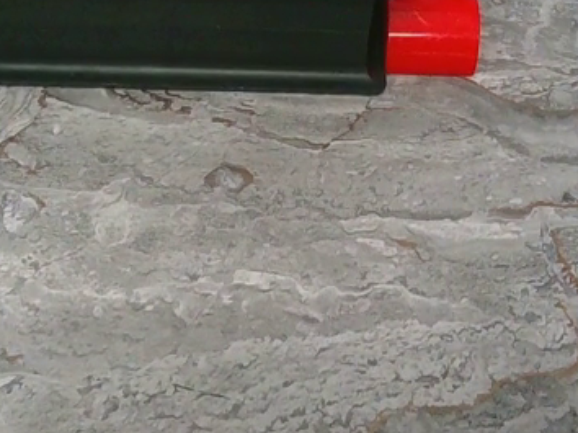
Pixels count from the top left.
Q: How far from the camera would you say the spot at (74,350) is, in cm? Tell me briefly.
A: Somewhere near 16.3cm.
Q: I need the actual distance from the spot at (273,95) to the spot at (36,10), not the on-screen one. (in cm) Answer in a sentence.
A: My estimate is 8.1cm.
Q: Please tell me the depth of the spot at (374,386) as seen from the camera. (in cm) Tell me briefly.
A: 15.8cm.
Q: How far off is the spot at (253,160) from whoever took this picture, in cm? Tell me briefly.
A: Around 20.0cm.
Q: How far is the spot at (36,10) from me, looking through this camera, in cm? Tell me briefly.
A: Depth: 19.9cm.
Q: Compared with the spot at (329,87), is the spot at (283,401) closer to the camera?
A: Yes.
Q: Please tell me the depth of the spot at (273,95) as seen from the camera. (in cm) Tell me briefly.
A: About 21.8cm.
